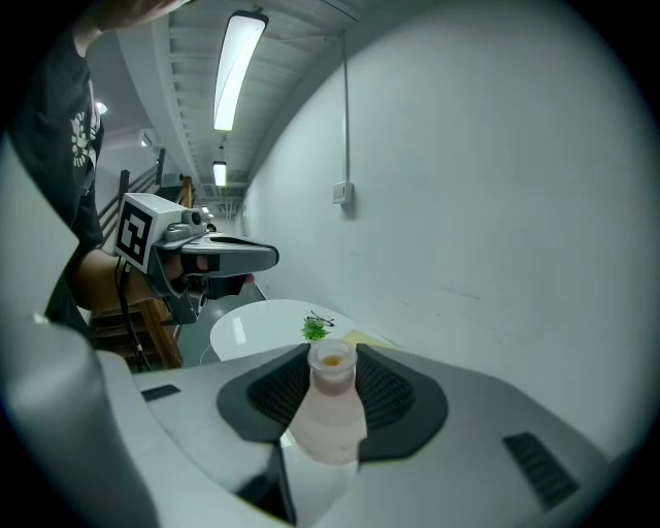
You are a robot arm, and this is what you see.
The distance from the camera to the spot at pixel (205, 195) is 329.9 centimetres.
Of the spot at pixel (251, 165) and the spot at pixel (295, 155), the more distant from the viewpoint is the spot at pixel (251, 165).
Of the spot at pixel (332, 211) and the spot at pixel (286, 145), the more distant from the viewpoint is the spot at pixel (286, 145).
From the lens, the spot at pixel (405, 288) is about 48.7 centimetres away.
